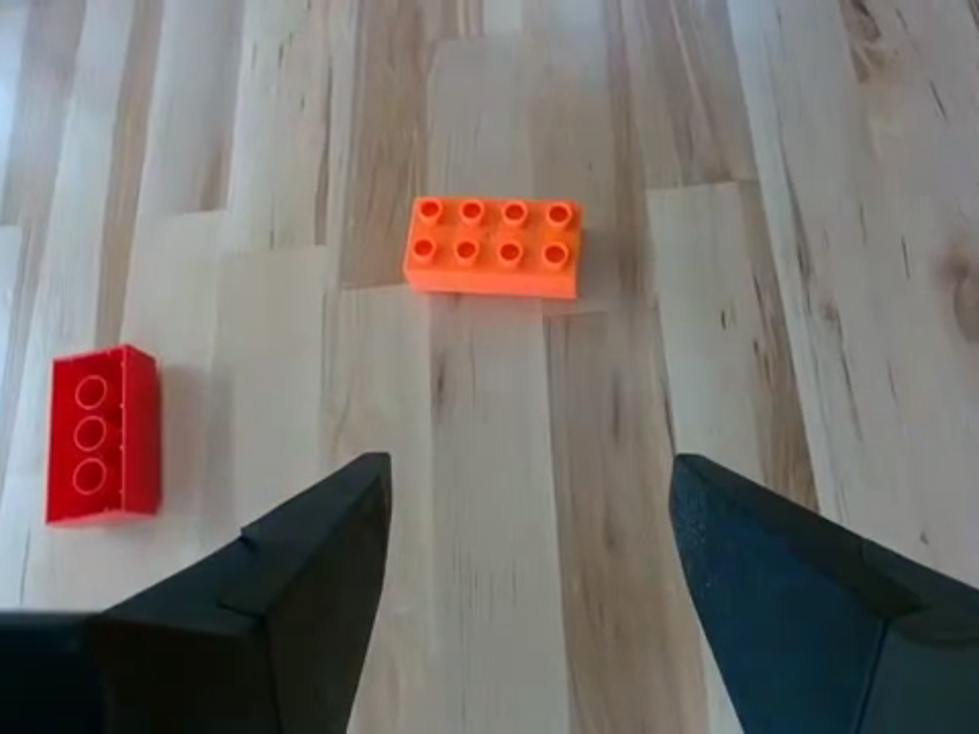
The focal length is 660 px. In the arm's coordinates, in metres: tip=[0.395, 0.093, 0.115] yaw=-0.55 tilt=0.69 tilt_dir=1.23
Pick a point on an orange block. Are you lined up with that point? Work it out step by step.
Orange block: pixel (492, 245)
Spot straight below the gripper: (576, 543)
Offset right in the picture ~ -0.024 m
Offset up in the picture ~ 0.105 m
Picture right, in the arm's axes = (cos(yaw), sin(yaw)) = (cos(-0.55), sin(-0.55)) = (0.853, -0.523)
Picture up, in the arm's axes = (-sin(yaw), cos(yaw)) = (0.523, 0.853)
Move = offset right * picture right + offset up * picture up = -0.024 * (0.853, -0.523) + 0.105 * (0.523, 0.853) = (0.034, 0.102) m
Goal = tip + move = (0.395, 0.093) + (0.034, 0.102) = (0.429, 0.195) m
Length of the move = sqrt(0.034**2 + 0.102**2) = 0.108 m
Lined up (within 0.02 m)? 0.108 >= 0.02, so no
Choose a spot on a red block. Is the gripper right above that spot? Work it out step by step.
Red block: pixel (102, 431)
Spot straight below the gripper: (576, 543)
Offset right in the picture ~ -0.174 m
Offset up in the picture ~ 0.041 m
Picture right, in the arm's axes = (cos(yaw), sin(yaw)) = (cos(-0.55), sin(-0.55)) = (0.853, -0.523)
Picture up, in the arm's axes = (-sin(yaw), cos(yaw)) = (0.523, 0.853)
Move = offset right * picture right + offset up * picture up = -0.174 * (0.853, -0.523) + 0.041 * (0.523, 0.853) = (-0.127, 0.126) m
Goal = tip + move = (0.395, 0.093) + (-0.127, 0.126) = (0.268, 0.219) m
Length of the move = sqrt((-0.127)**2 + 0.126**2) = 0.179 m
Lined up (within 0.02 m)? 0.179 >= 0.02, so no
